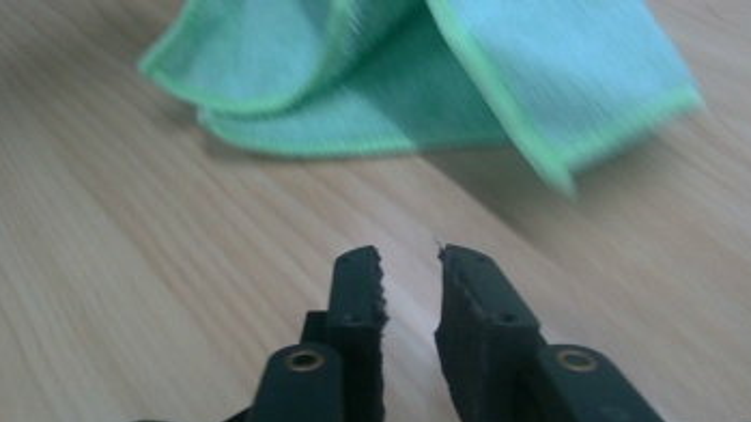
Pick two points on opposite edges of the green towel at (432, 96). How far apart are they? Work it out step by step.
Physical span ~ 18.1 cm
Edge pixels: (177, 96), (698, 96)
Span in pixels = 698 - 177 = 521 px
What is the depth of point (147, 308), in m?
0.15
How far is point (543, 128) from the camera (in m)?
0.14
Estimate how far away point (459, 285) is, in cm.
8.7
